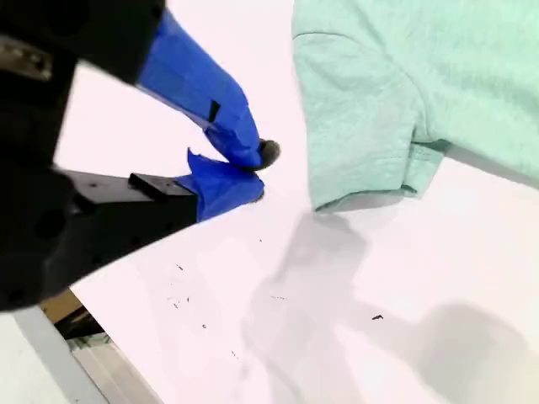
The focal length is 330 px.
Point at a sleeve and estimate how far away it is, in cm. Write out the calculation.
Location: (362, 104)
Edges: (357, 42), (375, 191)
Apparent span = √((375 − 357)² + (191 − 42)²) = 150 px
Real span ≈ 6.5 cm
Depth = focal length × real span / apparent span = 330 × 6.5 / 150 = 14.3 cm
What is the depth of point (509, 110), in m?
0.115
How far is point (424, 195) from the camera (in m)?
0.134
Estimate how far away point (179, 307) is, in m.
0.210
